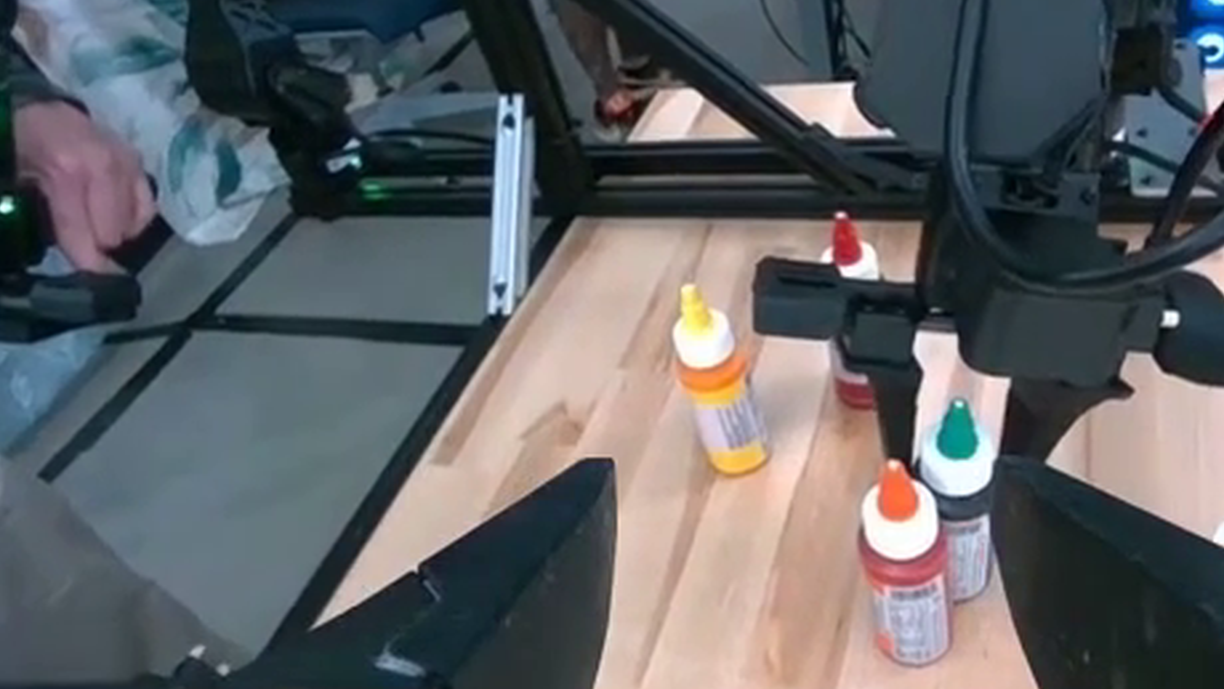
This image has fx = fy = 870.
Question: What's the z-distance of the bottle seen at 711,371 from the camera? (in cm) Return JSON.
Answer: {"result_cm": 41.4}

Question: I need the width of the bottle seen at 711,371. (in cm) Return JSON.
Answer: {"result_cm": 3.4}

